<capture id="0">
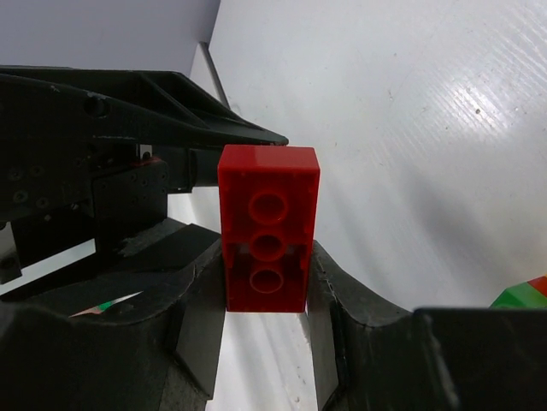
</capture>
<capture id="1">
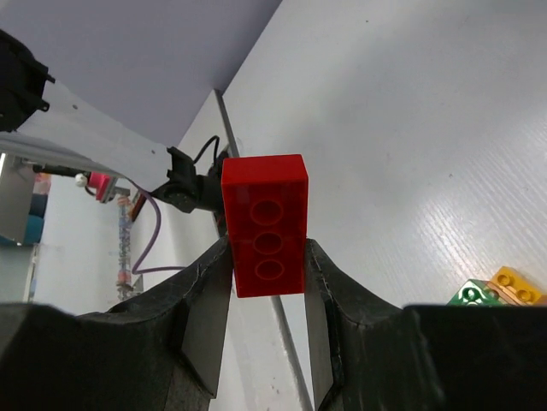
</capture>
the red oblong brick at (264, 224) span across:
0.03 m
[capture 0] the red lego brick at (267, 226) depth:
0.11 m
